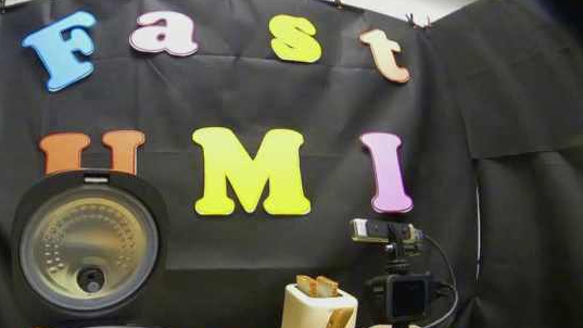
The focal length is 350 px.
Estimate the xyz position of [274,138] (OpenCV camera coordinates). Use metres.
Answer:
(-0.049, -0.086, 1.065)

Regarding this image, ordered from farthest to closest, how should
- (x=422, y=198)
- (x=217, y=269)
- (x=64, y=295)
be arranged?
(x=422, y=198), (x=217, y=269), (x=64, y=295)

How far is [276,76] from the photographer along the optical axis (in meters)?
1.129

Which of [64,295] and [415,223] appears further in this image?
[415,223]

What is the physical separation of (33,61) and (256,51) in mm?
759

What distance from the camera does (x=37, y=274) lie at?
337 mm

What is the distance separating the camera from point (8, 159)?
0.788 m

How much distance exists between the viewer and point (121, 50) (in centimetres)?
102.8

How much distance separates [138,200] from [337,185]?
72.6 cm

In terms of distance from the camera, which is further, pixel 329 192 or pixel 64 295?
pixel 329 192

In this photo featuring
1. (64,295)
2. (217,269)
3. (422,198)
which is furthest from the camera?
(422,198)

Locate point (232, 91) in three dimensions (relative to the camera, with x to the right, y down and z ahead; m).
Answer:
(-0.166, -0.258, 1.077)

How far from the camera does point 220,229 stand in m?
0.928

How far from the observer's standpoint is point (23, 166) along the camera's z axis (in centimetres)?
79.9

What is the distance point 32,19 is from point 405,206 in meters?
1.493

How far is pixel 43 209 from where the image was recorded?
34.6cm

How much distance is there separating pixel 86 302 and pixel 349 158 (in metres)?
0.889

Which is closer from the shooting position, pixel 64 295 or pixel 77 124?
pixel 64 295

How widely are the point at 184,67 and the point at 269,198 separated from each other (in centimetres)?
53.9

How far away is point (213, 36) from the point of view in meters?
1.137

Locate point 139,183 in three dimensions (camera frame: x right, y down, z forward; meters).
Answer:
(-0.195, 0.025, 0.417)

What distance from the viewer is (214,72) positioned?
1.085 metres

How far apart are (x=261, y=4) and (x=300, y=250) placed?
3.295ft
